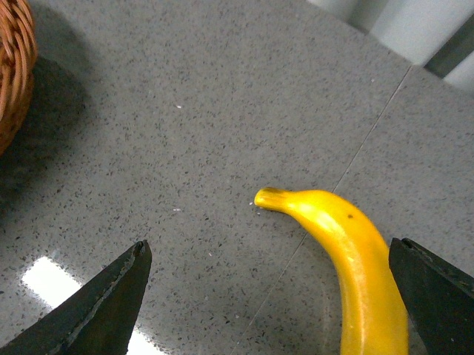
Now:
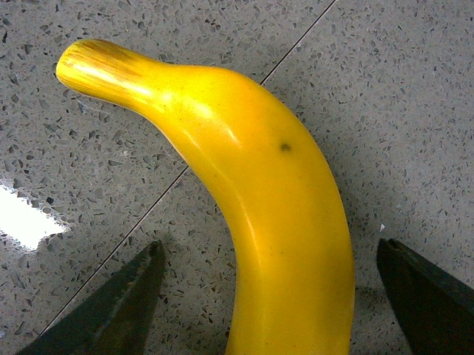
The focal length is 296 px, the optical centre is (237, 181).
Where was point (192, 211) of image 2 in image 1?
[311, 256]
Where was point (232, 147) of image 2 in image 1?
[328, 220]
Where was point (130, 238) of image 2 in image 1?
[285, 271]
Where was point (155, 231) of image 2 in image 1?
[295, 267]
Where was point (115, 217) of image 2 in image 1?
[277, 260]
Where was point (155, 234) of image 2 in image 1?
[296, 268]
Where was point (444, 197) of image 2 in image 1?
[460, 239]
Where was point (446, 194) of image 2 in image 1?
[462, 236]
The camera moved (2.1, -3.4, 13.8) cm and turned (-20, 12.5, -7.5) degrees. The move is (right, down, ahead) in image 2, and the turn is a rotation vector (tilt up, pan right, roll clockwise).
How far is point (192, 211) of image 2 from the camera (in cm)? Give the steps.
In image 1: (311, 256)
Lens distortion: small
With the camera's turn undone = (311, 256) rotated by (20, -12.5, 7.5) degrees = (240, 155)
Shift in y = 155 − 211 = -56 px
Pixels from centre = 155 − 181 = -26 px
Depth = (focal length × move down − pixels from centre × move ahead) ÷ shift = (296 × (-3.4) − (-26) × 13.8) ÷ (-56) = (-1006.4 − (-358.8)) ÷ (-56) = -647.6 ÷ (-56) = 11.6 cm
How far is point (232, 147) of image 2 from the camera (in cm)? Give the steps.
In image 1: (328, 220)
Lens distortion: small
With the camera's turn undone = (328, 220) rotated by (20, -12.5, 7.5) degrees = (262, 123)
Shift in x = 262 − 232 = 30 px
Pixels from centre = 262 − 237 = 25 px
Depth = (focal length × move right − pixels from centre × move ahead) ÷ shift = (296 × 2.1 − 25 × 13.8) ÷ 30 = (621.6 − 345) ÷ 30 = 276.6 ÷ 30 = 9.2 cm
